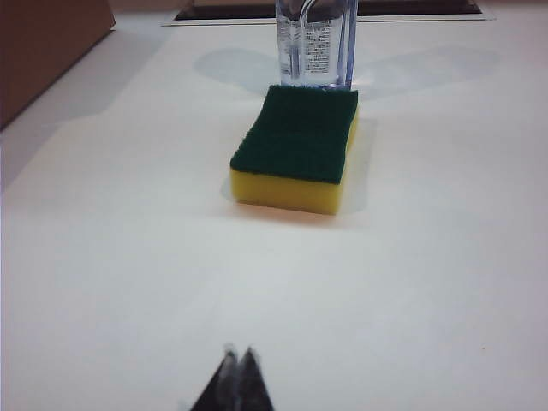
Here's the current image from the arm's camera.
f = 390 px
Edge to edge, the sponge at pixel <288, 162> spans 7 cm.
